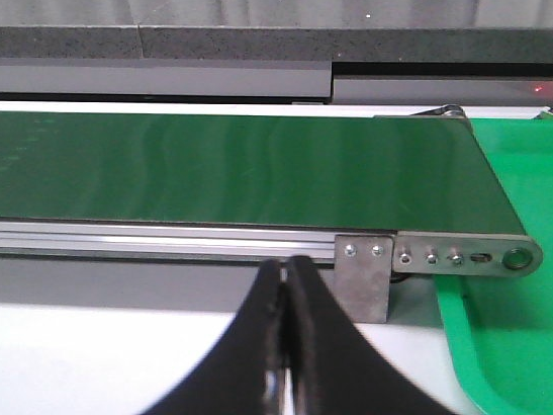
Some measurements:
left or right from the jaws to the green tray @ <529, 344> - right
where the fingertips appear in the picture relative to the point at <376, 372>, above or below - above
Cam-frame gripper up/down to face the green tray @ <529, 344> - down
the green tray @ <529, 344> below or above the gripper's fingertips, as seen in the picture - below
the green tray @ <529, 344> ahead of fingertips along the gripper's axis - 13.6 cm
